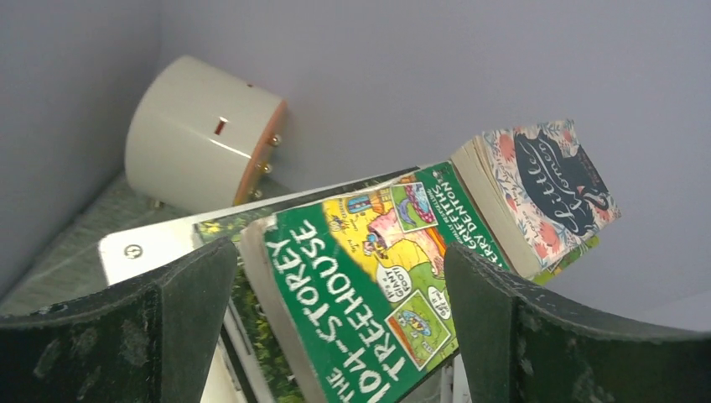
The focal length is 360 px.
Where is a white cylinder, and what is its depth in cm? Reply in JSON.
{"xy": [208, 119], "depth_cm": 51.6}
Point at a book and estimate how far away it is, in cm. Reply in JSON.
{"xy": [547, 205], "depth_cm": 33.8}
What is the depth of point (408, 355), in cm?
22.3
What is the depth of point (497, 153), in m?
0.32
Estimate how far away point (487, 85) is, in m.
0.56
